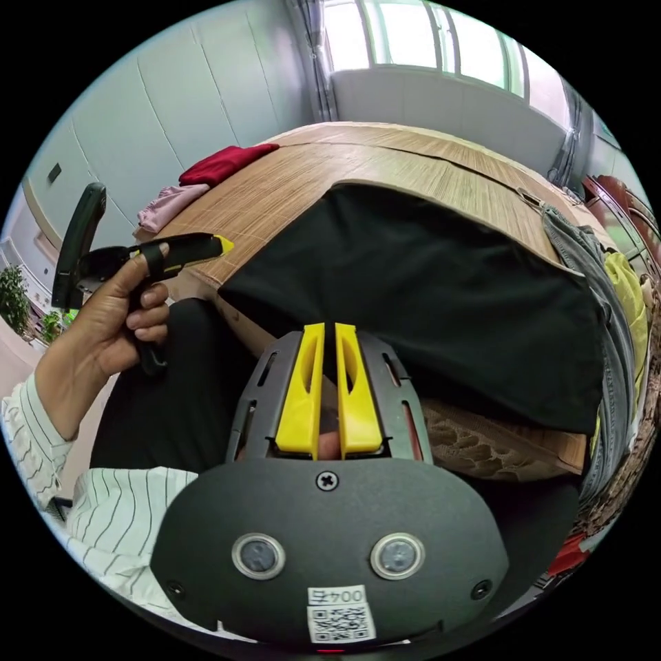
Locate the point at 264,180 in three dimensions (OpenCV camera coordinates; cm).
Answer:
(-19.9, -45.1, 42.9)

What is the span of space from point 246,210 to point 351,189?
0.785 ft

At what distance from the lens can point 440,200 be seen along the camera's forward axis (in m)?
0.309

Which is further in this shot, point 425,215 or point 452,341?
point 425,215

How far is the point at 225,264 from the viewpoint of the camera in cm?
27.7

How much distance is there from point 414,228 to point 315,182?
0.299 meters

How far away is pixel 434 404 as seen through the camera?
0.165m

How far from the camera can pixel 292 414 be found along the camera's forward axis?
0.225 ft

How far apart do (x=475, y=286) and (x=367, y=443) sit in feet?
0.761

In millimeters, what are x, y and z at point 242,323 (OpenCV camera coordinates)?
(-132, -18, 260)

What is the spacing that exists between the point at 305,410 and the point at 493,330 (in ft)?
0.702

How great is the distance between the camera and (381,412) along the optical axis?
0.069 metres

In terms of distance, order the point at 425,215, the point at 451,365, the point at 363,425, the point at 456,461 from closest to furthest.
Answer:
the point at 363,425, the point at 451,365, the point at 456,461, the point at 425,215

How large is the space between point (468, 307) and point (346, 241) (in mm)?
179

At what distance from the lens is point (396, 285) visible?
20.6 centimetres

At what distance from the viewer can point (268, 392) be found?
7.6 cm

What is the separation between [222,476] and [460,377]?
0.581ft

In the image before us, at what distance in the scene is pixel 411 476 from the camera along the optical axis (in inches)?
1.73

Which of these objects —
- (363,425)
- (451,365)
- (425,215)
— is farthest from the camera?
(425,215)

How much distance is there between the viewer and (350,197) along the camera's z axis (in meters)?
0.289

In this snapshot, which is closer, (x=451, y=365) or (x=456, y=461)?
(x=451, y=365)

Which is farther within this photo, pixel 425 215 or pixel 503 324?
pixel 425 215

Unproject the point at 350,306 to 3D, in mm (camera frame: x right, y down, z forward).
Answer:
(18, -31, 198)
